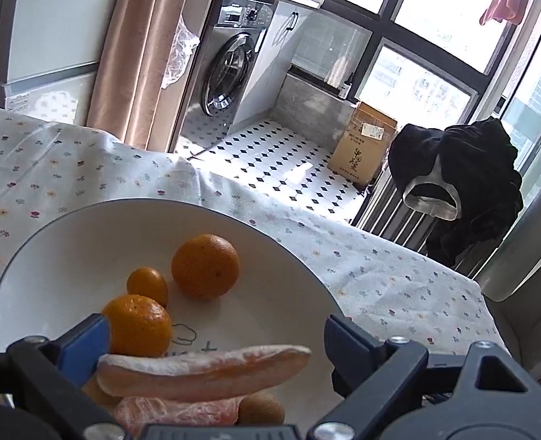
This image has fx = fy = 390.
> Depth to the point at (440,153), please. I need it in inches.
41.5 in
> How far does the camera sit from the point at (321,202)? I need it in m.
2.079 m
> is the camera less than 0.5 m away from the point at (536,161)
No
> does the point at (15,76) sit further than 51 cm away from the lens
Yes
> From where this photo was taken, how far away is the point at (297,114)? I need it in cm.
273.6 cm
